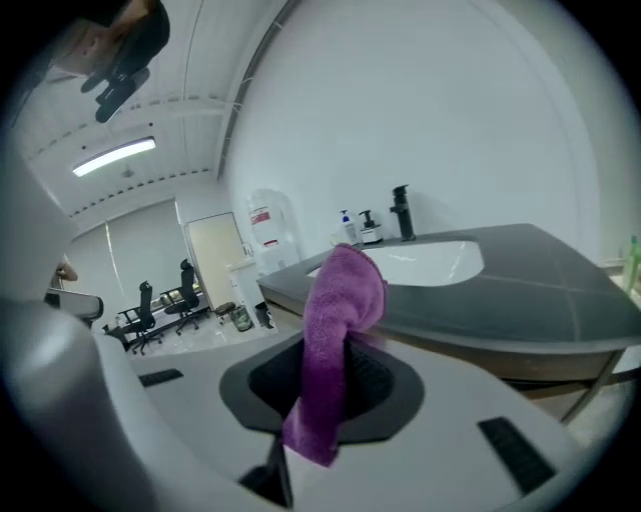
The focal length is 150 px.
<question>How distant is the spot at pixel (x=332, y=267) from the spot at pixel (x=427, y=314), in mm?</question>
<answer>118 millimeters</answer>
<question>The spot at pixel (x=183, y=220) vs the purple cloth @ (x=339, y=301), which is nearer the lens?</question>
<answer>the purple cloth @ (x=339, y=301)</answer>
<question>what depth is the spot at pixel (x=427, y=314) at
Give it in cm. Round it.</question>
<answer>13 centimeters</answer>
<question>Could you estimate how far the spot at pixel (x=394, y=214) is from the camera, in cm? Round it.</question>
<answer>56 centimeters</answer>
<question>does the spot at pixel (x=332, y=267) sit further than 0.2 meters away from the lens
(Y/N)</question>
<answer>N</answer>
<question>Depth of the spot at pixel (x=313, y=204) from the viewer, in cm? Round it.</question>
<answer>89 centimeters</answer>
